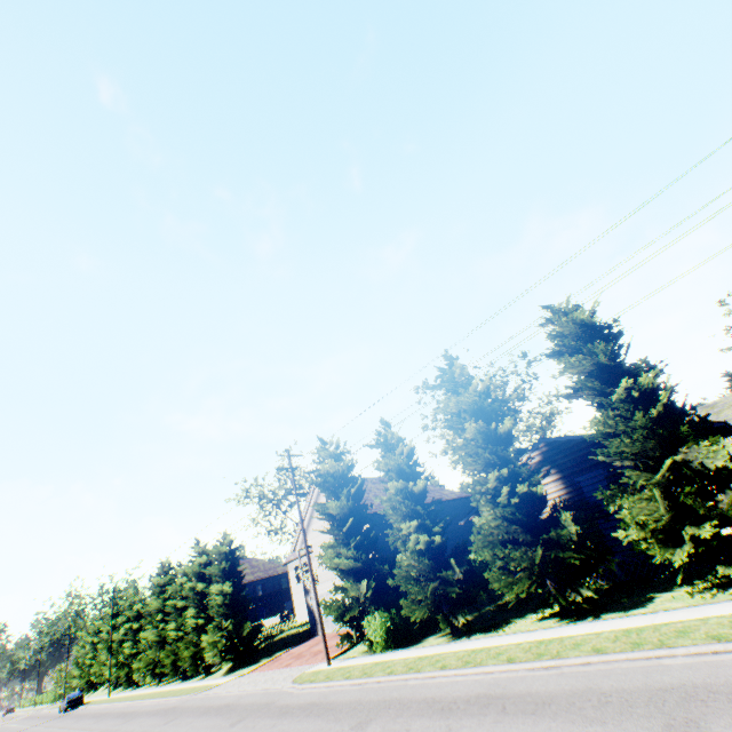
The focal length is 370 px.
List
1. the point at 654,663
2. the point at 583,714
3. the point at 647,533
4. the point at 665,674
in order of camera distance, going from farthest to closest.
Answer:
the point at 647,533
the point at 654,663
the point at 665,674
the point at 583,714

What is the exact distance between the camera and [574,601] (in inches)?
520

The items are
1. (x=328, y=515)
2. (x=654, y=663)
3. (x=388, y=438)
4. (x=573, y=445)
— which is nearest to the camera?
(x=654, y=663)

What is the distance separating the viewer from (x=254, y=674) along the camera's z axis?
25.0 metres

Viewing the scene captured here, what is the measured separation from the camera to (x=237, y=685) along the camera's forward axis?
22500mm

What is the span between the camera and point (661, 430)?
40.8 ft

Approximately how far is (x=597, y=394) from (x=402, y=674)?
1251 cm

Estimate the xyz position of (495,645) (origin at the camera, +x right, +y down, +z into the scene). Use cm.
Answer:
(454, 979, 1281)

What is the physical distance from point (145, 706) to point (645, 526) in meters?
36.1

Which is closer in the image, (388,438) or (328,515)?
(388,438)

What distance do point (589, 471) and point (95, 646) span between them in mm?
81489

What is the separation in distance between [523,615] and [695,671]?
1006 cm

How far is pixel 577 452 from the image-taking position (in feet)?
57.6

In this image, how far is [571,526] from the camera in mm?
13531

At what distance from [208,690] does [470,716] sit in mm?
24919

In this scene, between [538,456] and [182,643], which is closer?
[538,456]

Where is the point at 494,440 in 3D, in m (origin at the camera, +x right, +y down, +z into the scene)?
(5.76, 3.35, 16.39)

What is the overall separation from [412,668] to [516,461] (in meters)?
8.70

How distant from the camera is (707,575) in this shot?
1299cm

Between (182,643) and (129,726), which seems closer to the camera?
(129,726)

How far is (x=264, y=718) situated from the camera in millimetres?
13836

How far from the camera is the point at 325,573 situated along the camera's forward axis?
30656 millimetres

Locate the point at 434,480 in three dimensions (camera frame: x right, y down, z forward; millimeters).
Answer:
(11819, 19963, 63562)
